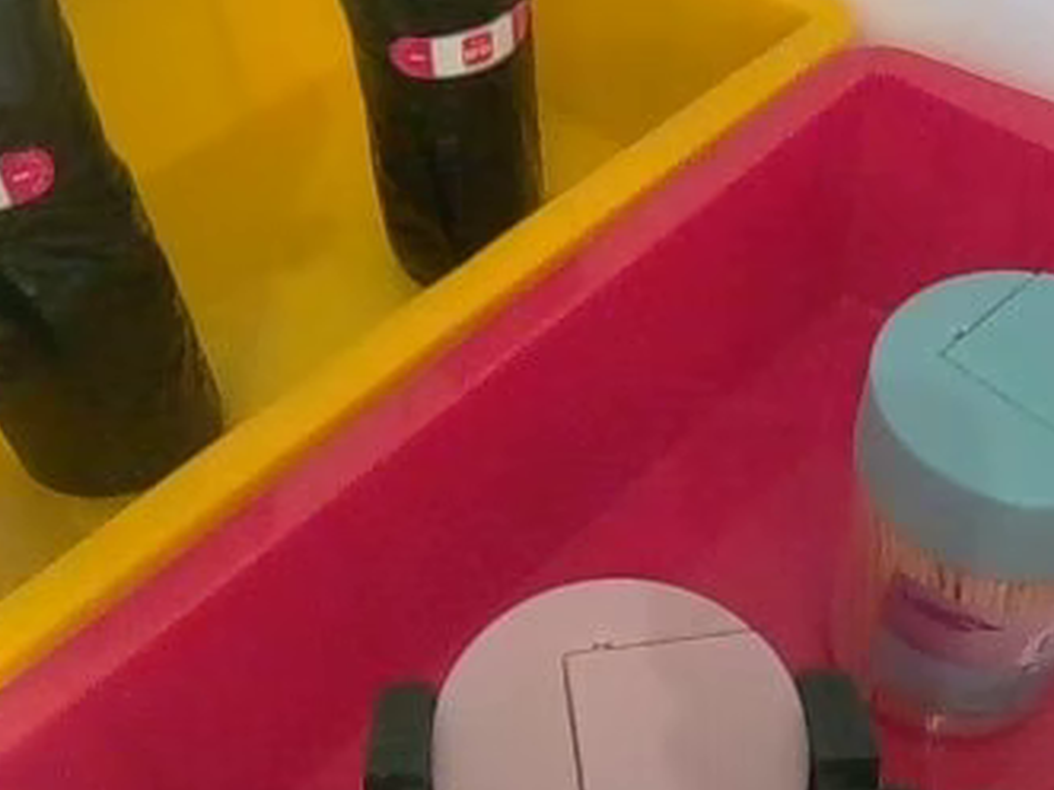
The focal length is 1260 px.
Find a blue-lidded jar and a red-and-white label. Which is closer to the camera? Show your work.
Blue-lidded jar: pixel (1026, 412), depth: about 19.0 cm
Red-and-white label: pixel (453, 55), depth: about 27.2 cm
Comparison: 19.0 < 27.2
Closer to the camera: blue-lidded jar
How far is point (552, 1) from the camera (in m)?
0.347
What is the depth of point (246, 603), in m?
0.202
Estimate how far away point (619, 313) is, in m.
0.245
